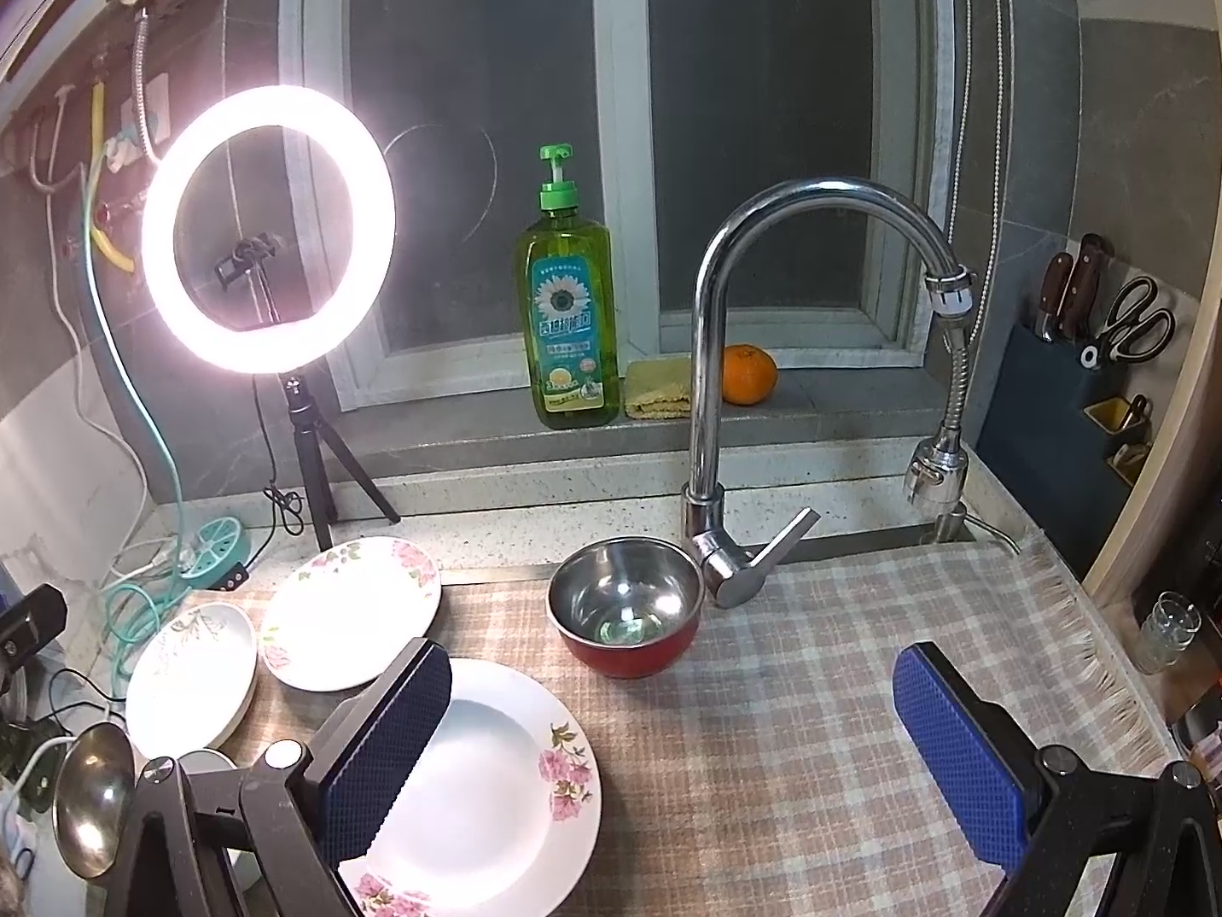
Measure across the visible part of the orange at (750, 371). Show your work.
True size ≈ 6.6 cm
Edges: (750, 344), (750, 405)
Apparent size = 405 - 344 = 61 px
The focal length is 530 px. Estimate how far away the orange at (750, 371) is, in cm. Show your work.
Distance from the camera = focal length × true size / apparent size = 530 × 6.6 / 61 = 57.3 cm
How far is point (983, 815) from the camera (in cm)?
6.2
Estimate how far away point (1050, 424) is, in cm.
46.7
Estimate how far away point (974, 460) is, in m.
0.552
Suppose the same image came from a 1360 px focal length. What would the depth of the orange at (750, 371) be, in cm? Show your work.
Distance from the camera = focal length × true size / apparent size = 1360 × 6.6 / 61 = 147.1 cm
